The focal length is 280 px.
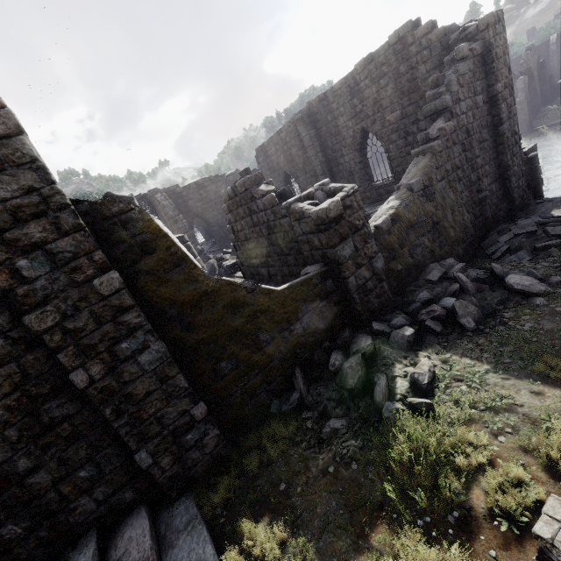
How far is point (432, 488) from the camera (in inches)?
154

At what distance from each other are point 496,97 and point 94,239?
14.0m

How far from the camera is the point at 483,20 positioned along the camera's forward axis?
9.69 meters

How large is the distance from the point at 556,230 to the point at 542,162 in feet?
85.9

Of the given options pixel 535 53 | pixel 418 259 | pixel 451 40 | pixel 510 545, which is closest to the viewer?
pixel 510 545

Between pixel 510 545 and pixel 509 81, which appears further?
pixel 509 81

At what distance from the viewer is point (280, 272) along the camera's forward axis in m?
10.4

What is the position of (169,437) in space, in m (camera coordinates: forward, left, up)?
(5.09, 2.01, -2.86)

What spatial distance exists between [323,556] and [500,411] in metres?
3.49

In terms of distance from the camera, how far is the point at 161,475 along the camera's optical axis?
5051 mm

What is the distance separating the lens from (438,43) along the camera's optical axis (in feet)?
36.6

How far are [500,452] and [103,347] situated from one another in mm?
6178

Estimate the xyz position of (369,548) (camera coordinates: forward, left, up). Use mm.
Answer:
(3596, -1141, -3433)

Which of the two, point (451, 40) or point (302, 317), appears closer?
point (302, 317)

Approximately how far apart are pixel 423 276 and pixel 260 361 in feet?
19.1

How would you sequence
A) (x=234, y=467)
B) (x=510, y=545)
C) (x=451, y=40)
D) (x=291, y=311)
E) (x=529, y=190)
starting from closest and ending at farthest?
(x=510, y=545), (x=234, y=467), (x=291, y=311), (x=451, y=40), (x=529, y=190)

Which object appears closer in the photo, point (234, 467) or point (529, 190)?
point (234, 467)

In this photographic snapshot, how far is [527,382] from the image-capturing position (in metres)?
4.89

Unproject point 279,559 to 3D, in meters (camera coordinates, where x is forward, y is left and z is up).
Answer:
(3.82, 0.02, -3.81)

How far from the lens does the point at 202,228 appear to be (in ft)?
114

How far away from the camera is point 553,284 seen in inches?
286

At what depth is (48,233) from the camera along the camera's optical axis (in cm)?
412

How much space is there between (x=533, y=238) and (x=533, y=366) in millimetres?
6791
